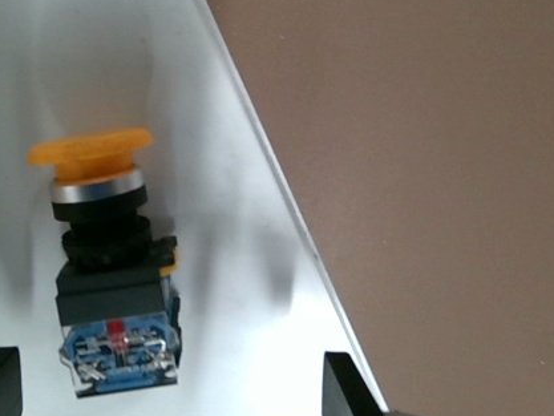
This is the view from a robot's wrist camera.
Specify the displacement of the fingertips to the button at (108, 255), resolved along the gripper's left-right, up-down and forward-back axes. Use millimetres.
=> 21 millimeters left, 35 millimeters up, 1 millimeter forward.
